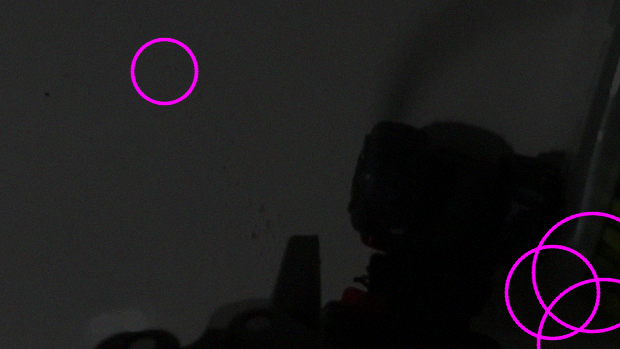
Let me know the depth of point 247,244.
8.6 inches.
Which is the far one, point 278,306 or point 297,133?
Point 297,133.
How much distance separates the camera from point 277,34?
7.6 inches.
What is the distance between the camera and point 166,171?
8.3 inches.
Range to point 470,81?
7.6 inches.
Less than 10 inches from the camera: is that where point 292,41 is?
Yes.
